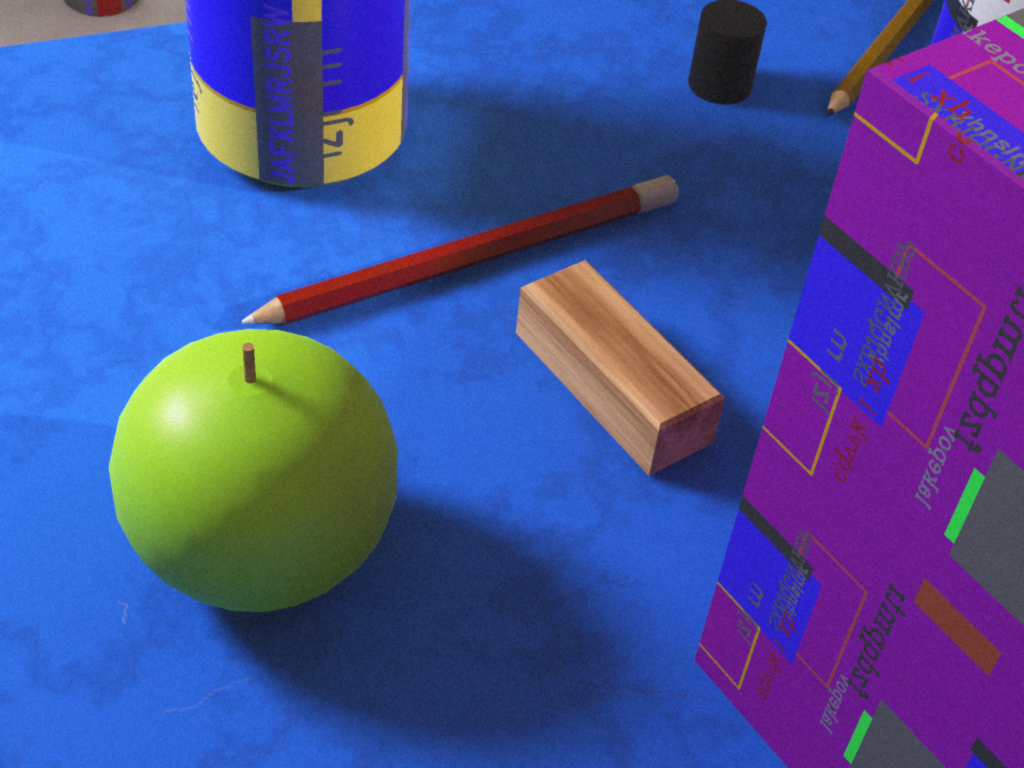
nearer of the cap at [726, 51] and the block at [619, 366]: the block
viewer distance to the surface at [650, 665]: 36.9 centimetres
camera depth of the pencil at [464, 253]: 45.2 centimetres
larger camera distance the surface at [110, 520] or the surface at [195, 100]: the surface at [195, 100]
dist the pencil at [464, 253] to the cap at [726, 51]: 12.3 centimetres
